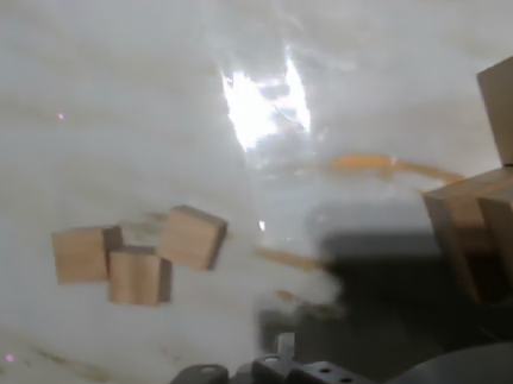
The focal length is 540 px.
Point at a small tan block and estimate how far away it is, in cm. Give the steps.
Position in the image: (82, 245)
Opposite edges: (86, 229), (91, 281)
Apparent span = √((91 - 86)² + (281 - 229)²) = 52 px
Physical span ≈ 3.1 cm
Distance from the camera = focal length · physical span / apparent span = 540 · 3.1 / 52 = 32.2 cm
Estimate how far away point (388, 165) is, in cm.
33.5
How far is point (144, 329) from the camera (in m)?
0.347
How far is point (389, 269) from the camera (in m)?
0.340
